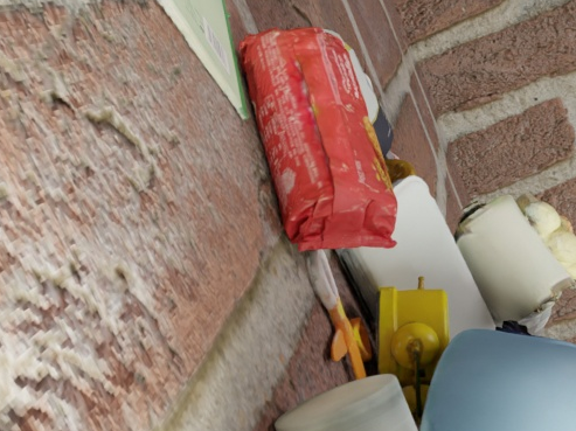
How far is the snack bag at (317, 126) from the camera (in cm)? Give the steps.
Opposite edges: (290, 29), (349, 247)
Actual size ≈ 15.0 cm
Apparent size = √((349 − 290)² + (247 − 29)²) = 226 px
Focal length ≈ 1070 px
Depth = focal length × actual size ÷ apparent size = 1070 × 15.0 ÷ 226 = 71.0 cm
